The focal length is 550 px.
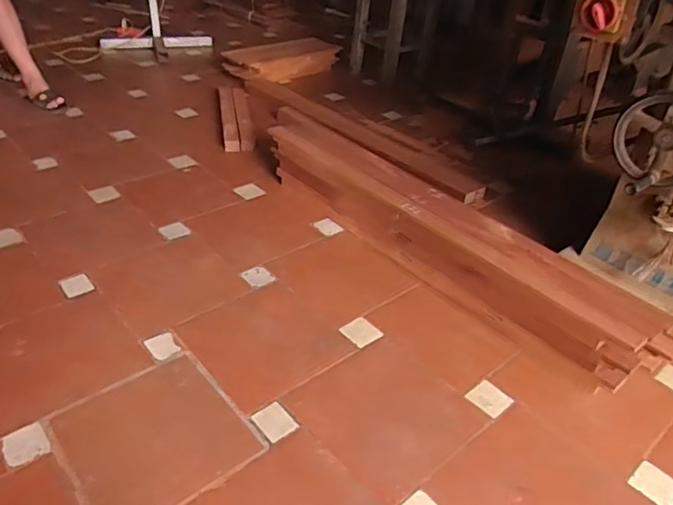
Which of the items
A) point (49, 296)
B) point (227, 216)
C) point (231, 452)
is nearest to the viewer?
point (231, 452)

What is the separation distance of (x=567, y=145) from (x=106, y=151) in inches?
65.69

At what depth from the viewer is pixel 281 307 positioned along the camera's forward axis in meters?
1.28

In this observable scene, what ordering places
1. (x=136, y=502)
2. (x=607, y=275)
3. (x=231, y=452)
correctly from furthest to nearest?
1. (x=607, y=275)
2. (x=231, y=452)
3. (x=136, y=502)

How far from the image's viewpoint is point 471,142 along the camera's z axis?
6.789ft

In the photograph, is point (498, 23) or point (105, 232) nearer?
point (105, 232)

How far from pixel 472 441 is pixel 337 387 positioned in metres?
0.28

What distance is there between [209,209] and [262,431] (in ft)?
2.62

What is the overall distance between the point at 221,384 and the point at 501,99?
5.310ft

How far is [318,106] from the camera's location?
2.26m

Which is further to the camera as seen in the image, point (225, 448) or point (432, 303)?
point (432, 303)

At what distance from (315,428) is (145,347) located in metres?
0.40

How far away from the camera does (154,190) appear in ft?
5.49

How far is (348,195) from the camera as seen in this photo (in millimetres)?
1532

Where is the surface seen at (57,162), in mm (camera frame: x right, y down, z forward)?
(-915, -294, 1778)

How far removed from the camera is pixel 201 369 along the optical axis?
1.11 m

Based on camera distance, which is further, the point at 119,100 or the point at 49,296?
the point at 119,100

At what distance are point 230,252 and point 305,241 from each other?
0.21 m

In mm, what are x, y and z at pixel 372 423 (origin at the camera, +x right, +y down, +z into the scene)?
(69, 327, 1046)

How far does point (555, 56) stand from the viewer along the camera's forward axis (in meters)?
2.05

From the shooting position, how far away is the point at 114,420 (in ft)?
3.26

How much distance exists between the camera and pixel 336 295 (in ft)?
4.40

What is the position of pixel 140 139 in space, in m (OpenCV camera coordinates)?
(-0.711, -0.409, 1.968)
